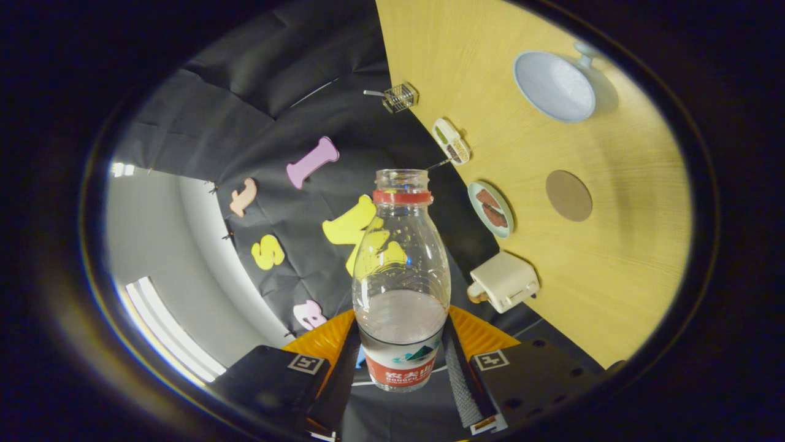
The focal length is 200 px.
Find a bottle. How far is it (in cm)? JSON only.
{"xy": [402, 269], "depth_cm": 9.2}
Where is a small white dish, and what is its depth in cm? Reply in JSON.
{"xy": [500, 231], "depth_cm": 55.7}
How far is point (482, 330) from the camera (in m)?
0.092
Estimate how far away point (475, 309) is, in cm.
80.7
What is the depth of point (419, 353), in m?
0.096
